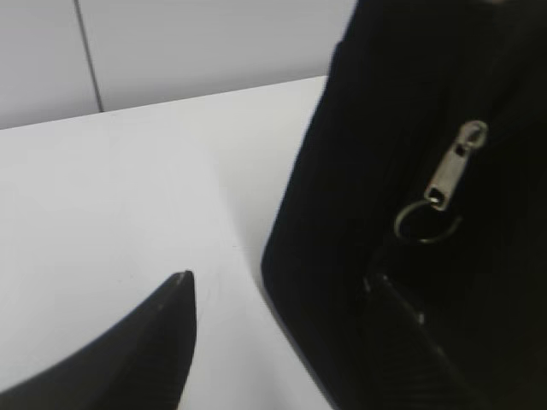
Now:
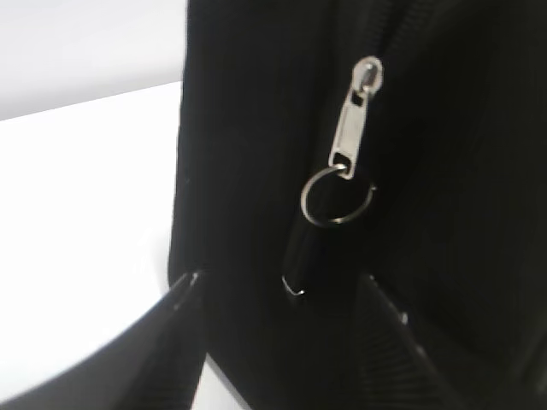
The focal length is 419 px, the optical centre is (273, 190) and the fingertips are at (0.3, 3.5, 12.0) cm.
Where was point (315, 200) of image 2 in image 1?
[407, 223]
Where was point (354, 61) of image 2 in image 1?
[463, 122]
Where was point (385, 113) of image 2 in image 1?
[480, 166]
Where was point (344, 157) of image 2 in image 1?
[439, 193]
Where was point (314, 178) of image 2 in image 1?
[409, 207]
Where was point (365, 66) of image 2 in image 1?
[473, 127]
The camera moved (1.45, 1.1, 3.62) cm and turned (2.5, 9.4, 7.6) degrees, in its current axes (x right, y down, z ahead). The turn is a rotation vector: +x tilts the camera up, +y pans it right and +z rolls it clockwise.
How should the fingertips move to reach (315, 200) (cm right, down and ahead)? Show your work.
Same point in image 1: (407, 223)
Lens distortion: small
Without the rotation = (407, 223) rotated by (-2.5, -9.4, -7.6) degrees = (339, 227)
Disparity in y = 227 - 200 = 27 px
Pixels from centre = 227 - 190 = 37 px
Depth = (focal length · move down - pixels from centre · move ahead) / disparity = (419 · 1.1 - 37 · 3.62) / 27 = (460.9 - 133.94) / 27 = 326.96 / 27 = 12.1 cm
Right of the camera = (x - centre x) · depth / focal length = (315 - 273) · 12.1 / 419 = 1.2 cm
Down from the camera = (y - centre y) · depth / focal length = (200 - 190) · 12.1 / 419 = 0.3 cm
Offset = (right, down, depth) - fingertips = (1.2, 0.3, 12.1) - (0.3, 3.5, 12.0) = (0.9, -3.2, 0.1) cm
Between the fingers? no
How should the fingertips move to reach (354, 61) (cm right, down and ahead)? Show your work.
Same point in image 1: (463, 122)
Lens distortion: small
Without the rotation = (463, 122) rotated by (-2.5, -9.4, -7.6) degrees = (376, 125)
Disparity in y = 125 - 61 = 64 px
Pixels from centre = 125 - 190 = -65 px
Depth = (focal length · move down - pixels from centre · move ahead) / disparity = (419 · 1.1 - (-65) · 3.62) / 64 = (460.9 - (-235.3)) / 64 = 696.2 / 64 = 10.9 cm
Right of the camera = (x - centre x) · depth / focal length = (354 - 273) · 10.9 / 419 = 2.1 cm
Down from the camera = (y - centre y) · depth / focal length = (61 - 190) · 10.9 / 419 = -3.4 cm
Offset = (right, down, depth) - fingertips = (2.1, -3.4, 10.9) - (0.3, 3.5, 12.0) = (1.8, -6.9, -1.1) cm
Between the fingers? no
